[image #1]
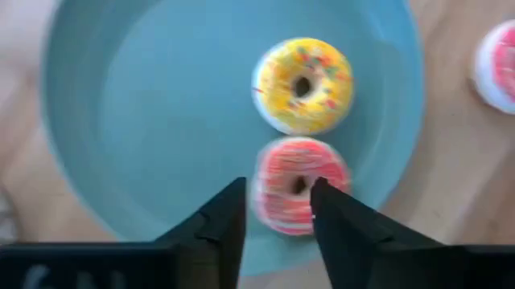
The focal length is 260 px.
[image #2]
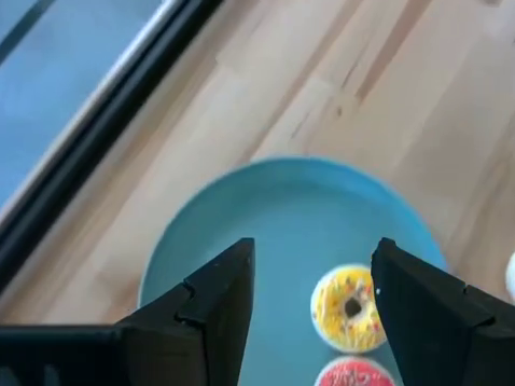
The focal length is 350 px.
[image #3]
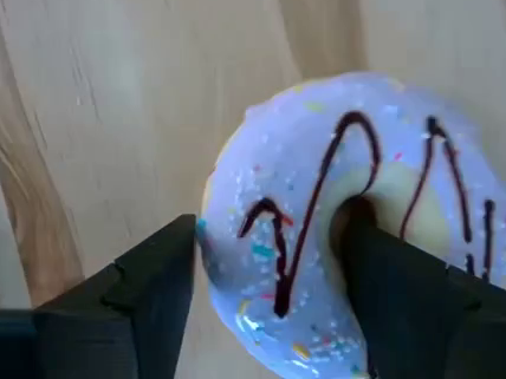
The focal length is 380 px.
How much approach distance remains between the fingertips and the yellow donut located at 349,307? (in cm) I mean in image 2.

7.0

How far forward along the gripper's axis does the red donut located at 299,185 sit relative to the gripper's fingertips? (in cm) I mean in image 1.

1.7

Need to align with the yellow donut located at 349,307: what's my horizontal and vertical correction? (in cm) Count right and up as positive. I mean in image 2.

[+2.6, -7.3]

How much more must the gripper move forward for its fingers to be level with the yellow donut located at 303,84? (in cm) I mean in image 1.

3.4

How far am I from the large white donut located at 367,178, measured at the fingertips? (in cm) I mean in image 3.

3.0

